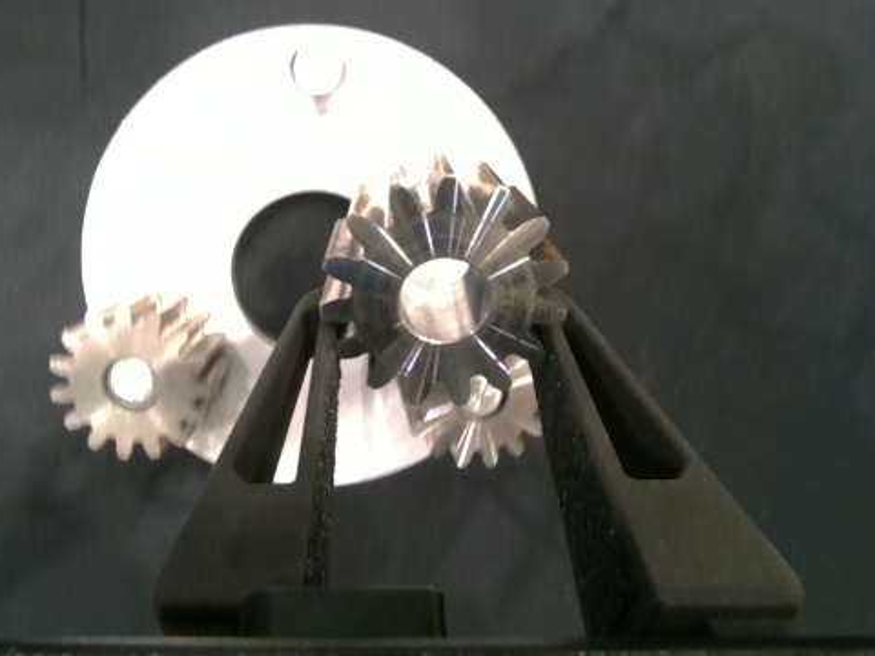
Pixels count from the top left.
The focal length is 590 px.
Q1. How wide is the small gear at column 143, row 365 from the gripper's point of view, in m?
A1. 0.044 metres

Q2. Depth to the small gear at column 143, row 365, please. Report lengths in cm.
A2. 15.4 centimetres

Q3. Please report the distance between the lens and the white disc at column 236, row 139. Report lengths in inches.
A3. 6.6 inches

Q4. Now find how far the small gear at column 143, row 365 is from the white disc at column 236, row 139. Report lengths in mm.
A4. 68 millimetres

